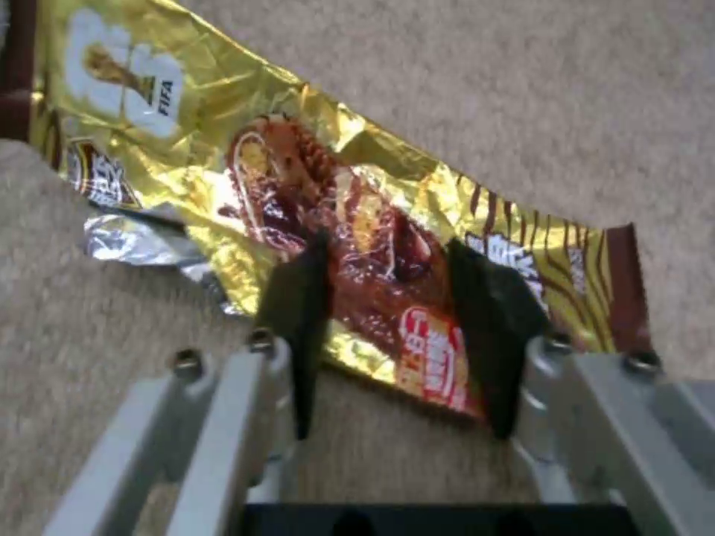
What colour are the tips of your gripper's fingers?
The tips of my gripper's fingers are black.

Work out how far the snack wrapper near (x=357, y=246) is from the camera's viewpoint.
139 mm

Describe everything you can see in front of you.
A crumpled, shiny gold and brown food wrapper with a FIFA logo and a picture of saucy food lies on a plain greyish-beige surface. Part of its silvery inside shows at a torn edge. My two gripper fingers, grey with dark tips, reach in from the bottom of the view on either side of part of the wrapper.

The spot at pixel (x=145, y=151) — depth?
129 mm

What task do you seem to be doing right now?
Picking up an empty food wrapper

